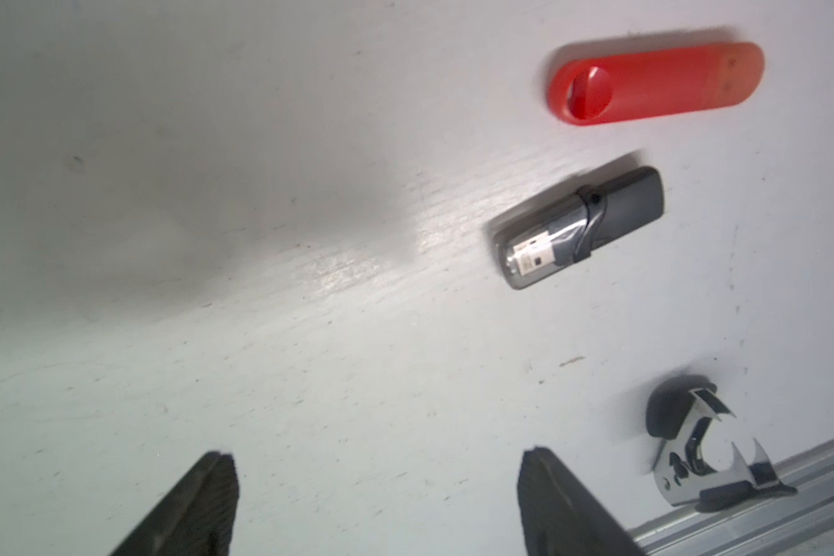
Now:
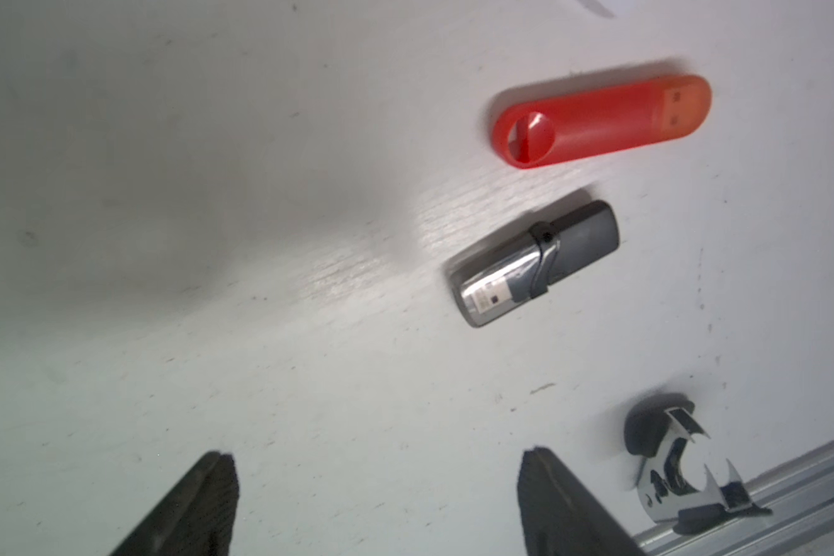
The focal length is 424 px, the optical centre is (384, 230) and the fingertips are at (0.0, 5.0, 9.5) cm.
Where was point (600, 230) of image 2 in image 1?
[646, 196]
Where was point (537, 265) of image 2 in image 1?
[583, 228]
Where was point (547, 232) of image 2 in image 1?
[596, 194]
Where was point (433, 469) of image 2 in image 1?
[457, 440]
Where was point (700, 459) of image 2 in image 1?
[725, 439]
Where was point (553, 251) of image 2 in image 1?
[599, 215]
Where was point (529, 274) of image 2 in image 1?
[573, 238]
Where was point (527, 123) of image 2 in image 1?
[587, 77]
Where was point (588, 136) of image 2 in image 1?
[644, 98]
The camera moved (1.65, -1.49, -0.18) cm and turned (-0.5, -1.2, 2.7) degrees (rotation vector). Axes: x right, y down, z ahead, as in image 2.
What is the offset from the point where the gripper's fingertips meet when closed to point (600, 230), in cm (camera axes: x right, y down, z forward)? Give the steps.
Match in image 1: (646, 196)
Lens distortion: small
Without the rotation = (646, 196) rotated by (0.5, 1.2, -2.7) degrees = (657, 179)
Shift in x = 657 - 600 = 57 px
Pixels from centre = 657 - 384 = 273 px
Depth = (focal length × move right - pixels from centre × move ahead) / shift = (424 × 1.65 - 273 × (-0.18)) / 57 = (699.6 - (-49.14)) / 57 = 748.74 / 57 = 13.1 cm
Right of the camera = (x - centre x) × depth / focal length = (600 - 384) × 13.1 / 424 = 6.7 cm
Down from the camera = (y - centre y) × depth / focal length = (230 - 230) × 13.1 / 424 = 0.0 cm
From the fingertips = (right, down, depth) - fingertips = (6.7, 0.0, 13.1) - (0.0, 5.0, 9.5) = (6.7, -5.0, 3.6) cm
Would closing now pinch that exact spot? no
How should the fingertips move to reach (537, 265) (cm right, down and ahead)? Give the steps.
Match in image 1: (583, 228)
Lens distortion: small
Without the rotation = (583, 228) rotated by (0.5, 1.2, -2.7) degrees = (594, 215)
Shift in x = 594 - 537 = 57 px
Pixels from centre = 594 - 384 = 210 px
Depth = (focal length × move right - pixels from centre × move ahead) / shift = (424 × 1.65 - 210 × (-0.18)) / 57 = (699.6 - (-37.8)) / 57 = 737.4 / 57 = 12.9 cm
Right of the camera = (x - centre x) × depth / focal length = (537 - 384) × 12.9 / 424 = 4.7 cm
Down from the camera = (y - centre y) × depth / focal length = (265 - 230) × 12.9 / 424 = 1.1 cm
From the fingertips = (right, down, depth) - fingertips = (4.7, 1.1, 12.9) - (0.0, 5.0, 9.5) = (4.7, -3.9, 3.4) cm
Would closing now pinch that exact spot? no
